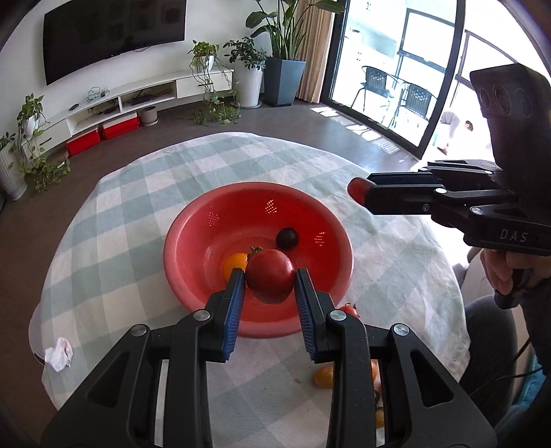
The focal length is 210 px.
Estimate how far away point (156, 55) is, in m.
1.285
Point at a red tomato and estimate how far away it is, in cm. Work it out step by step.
Position in the image: (270, 271)
Edge pixels: (256, 253), (285, 298)
Span in pixels = √((285 - 256)² + (298 - 253)²) = 54 px
Actual span ≈ 3.1 cm
Depth = focal length · actual span / span in pixels = 210 · 3.1 / 54 = 12.1 cm
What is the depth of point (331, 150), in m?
1.503
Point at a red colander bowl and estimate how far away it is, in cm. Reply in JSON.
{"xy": [232, 218], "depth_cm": 30.0}
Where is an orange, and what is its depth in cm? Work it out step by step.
Position in the image: (238, 260)
Edge pixels: (222, 272), (247, 257)
Span in pixels = √((247 - 222)² + (272 - 257)²) = 29 px
Actual span ≈ 3.4 cm
Depth = focal length · actual span / span in pixels = 210 · 3.4 / 29 = 24.6 cm
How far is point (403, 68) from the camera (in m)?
1.488
